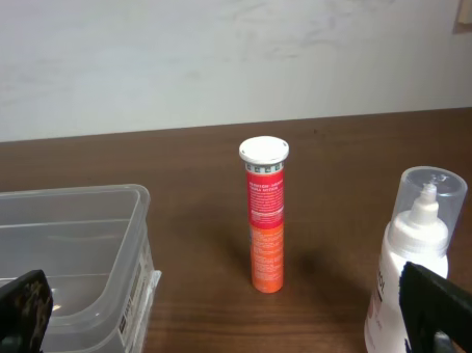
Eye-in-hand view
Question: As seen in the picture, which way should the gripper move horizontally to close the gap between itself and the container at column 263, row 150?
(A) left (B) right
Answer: B

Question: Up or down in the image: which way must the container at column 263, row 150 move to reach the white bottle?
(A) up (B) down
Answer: B

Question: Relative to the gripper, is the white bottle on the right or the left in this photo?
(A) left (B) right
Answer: B

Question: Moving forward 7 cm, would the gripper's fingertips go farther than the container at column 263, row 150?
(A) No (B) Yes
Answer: A

